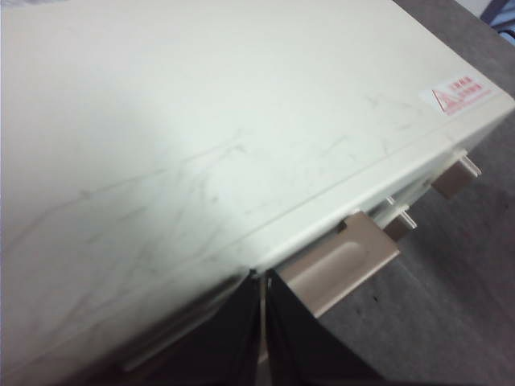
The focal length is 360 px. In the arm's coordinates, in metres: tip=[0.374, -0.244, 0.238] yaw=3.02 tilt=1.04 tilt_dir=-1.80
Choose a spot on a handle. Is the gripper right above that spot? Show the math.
Handle: pixel (342, 273)
Spot straight below the gripper: (263, 267)
Offset right in the image ≈ 0.035 m
Offset up in the image ≈ 0.007 m
Image right, in the arm's axes = (cos(yaw), sin(yaw)) = (cos(3.02), sin(3.02)) = (-0.993, 0.121)
Image up, in the arm's axes = (-sin(yaw), cos(yaw)) = (-0.121, -0.993)
Move = offset right × image right + offset up × image up = 0.035 × (-0.993, 0.121) + 0.007 × (-0.121, -0.993) = (-0.036, -0.003) m
Target = tip + move = (0.374, -0.244) + (-0.036, -0.003) = (0.338, -0.247) m
Distance to move = √((-0.036)² + (-0.003)²) = 0.036 m
Lined up (within 0.02 m)? 0.036 ≥ 0.02, so no
